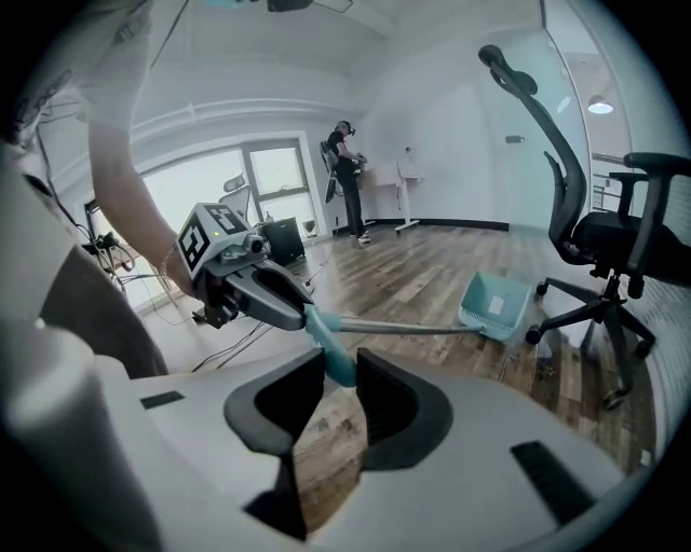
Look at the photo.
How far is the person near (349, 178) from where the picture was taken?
2.05 m
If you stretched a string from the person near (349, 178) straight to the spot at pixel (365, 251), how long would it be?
1.14 m
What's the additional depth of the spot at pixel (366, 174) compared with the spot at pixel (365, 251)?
0.38 m
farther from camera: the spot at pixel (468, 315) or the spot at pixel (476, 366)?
the spot at pixel (468, 315)
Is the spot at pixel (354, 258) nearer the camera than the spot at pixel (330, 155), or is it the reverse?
the spot at pixel (354, 258)
